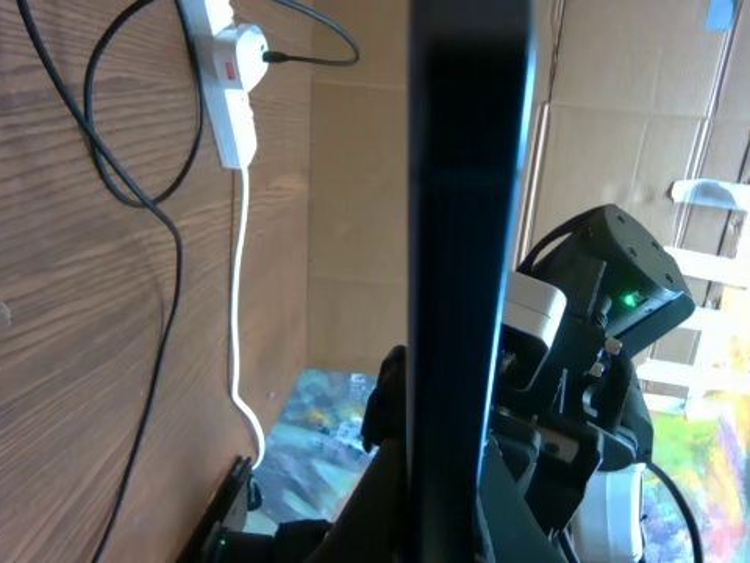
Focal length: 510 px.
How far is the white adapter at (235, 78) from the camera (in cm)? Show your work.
Physical size ≈ 6.3 cm
Edges: (202, 87), (264, 72)
Apparent size = √((264 - 202)² + (87 - 72)²) = 64 px
Distance from the camera = focal length · physical size / apparent size = 510 · 6.3 / 64 = 50.2 cm
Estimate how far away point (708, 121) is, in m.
0.932
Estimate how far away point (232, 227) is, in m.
0.620
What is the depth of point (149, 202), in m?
0.402
